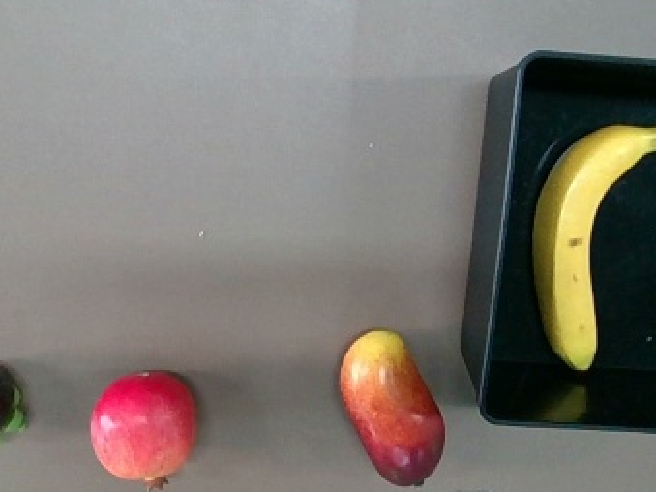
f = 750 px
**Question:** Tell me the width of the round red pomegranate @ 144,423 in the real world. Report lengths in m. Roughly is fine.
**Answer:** 0.07 metres, roughly.

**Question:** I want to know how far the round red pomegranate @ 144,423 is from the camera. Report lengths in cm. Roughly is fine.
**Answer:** Roughly 53 centimetres.

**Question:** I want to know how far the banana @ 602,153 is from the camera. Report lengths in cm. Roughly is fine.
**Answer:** I'd say 53 centimetres.

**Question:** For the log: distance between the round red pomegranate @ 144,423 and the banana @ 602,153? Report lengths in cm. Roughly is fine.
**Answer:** Straight line: 38 centimetres.

